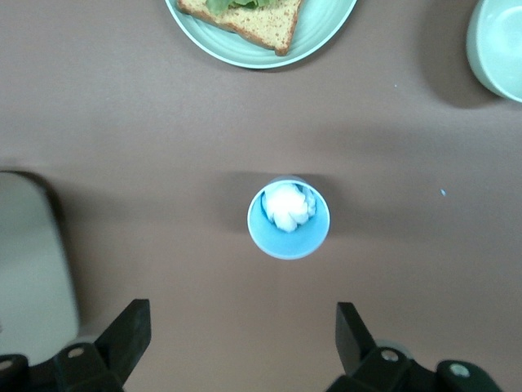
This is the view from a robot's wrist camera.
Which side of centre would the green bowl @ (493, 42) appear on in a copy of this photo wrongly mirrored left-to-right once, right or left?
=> left
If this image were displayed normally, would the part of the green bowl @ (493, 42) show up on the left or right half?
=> right
